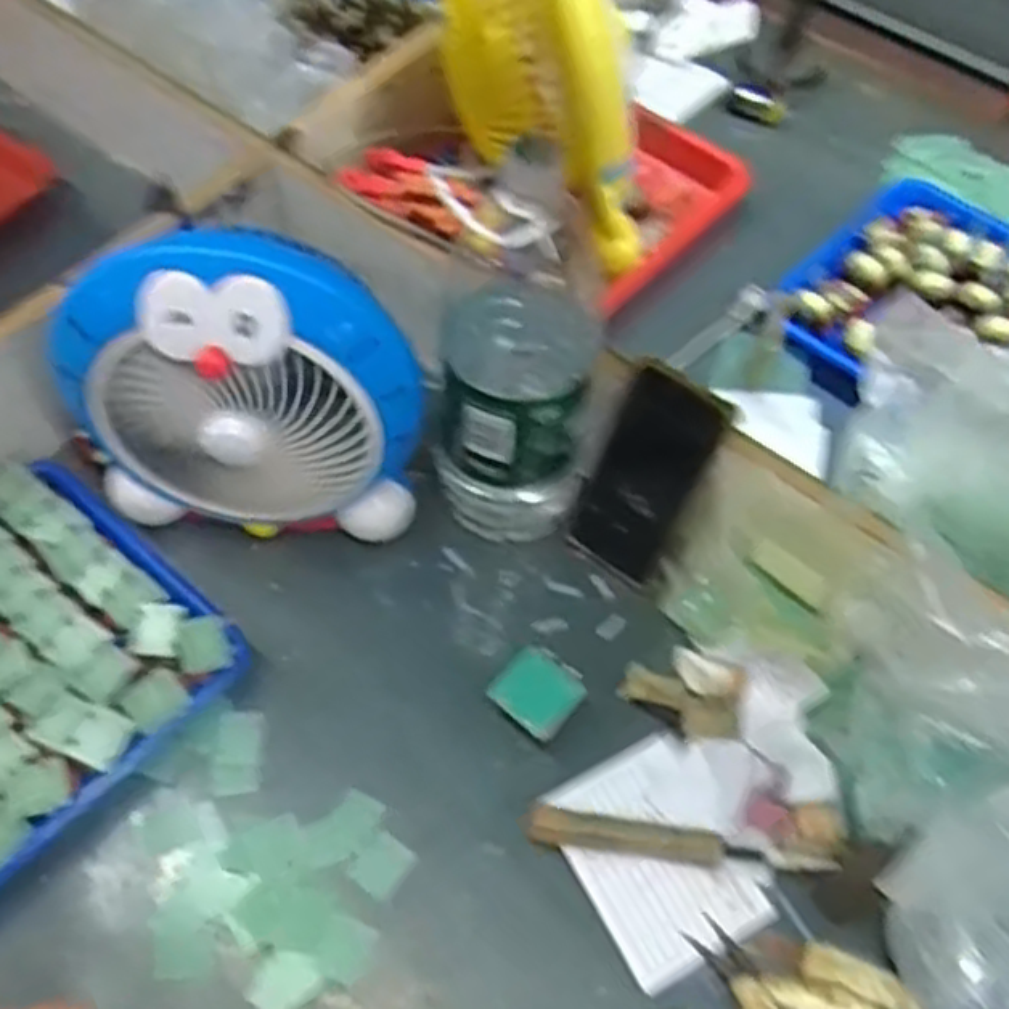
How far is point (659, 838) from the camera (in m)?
0.664
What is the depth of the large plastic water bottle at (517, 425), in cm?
75.1
